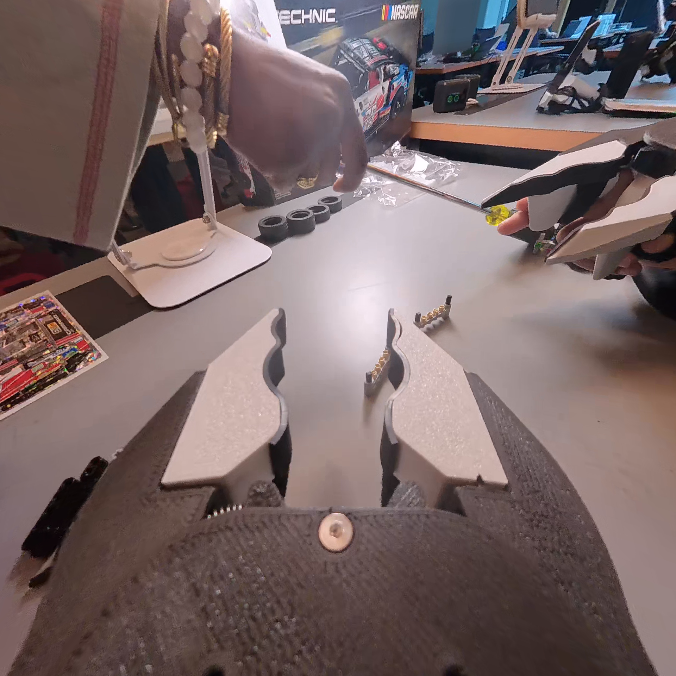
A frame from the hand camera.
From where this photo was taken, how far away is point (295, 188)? Looking through the camera, point (295, 188) is about 54.0 centimetres away.
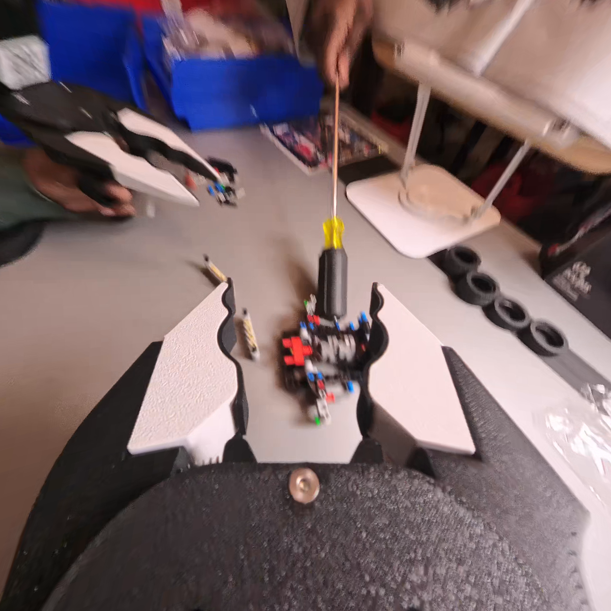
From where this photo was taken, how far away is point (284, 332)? Looking through the camera, point (284, 332) is about 26.6 centimetres away.
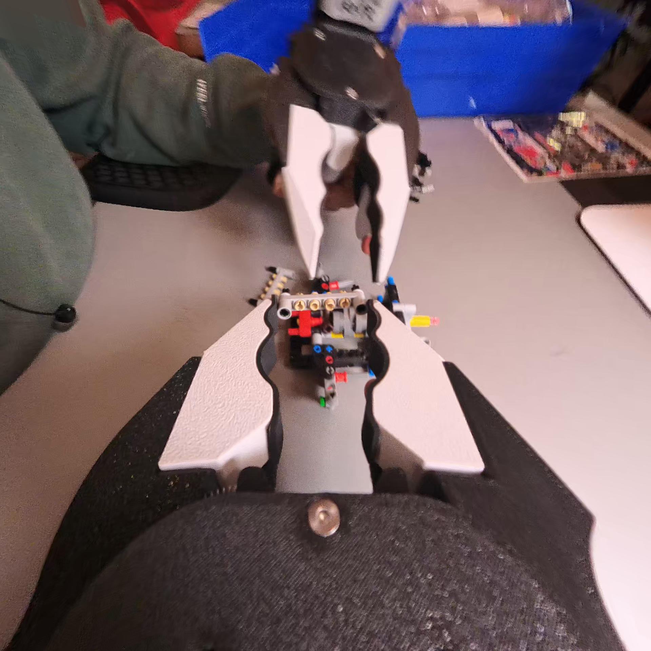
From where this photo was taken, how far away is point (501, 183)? Looking through the camera, point (501, 183) is about 33.7 centimetres away.
